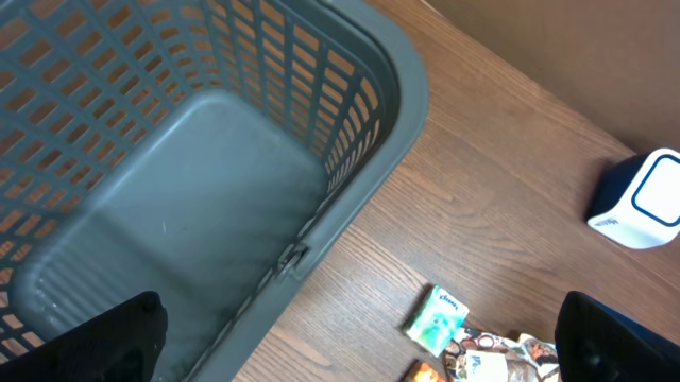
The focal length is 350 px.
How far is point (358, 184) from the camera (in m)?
0.19
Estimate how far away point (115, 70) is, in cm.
35.0
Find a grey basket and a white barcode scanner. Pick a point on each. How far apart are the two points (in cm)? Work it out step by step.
Grey basket: at (214, 118), depth ≈ 48.7 cm
White barcode scanner: at (633, 213), depth ≈ 46.6 cm
Difference in the image plane ≈ 59.5 cm
Depth difference = 48.7 - 46.6 = 2.1 cm
Straight-line distance = √(difference in the image plane² + depth difference²) = √(59.5² + 2.1²) = 59.5 cm
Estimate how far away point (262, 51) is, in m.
0.32
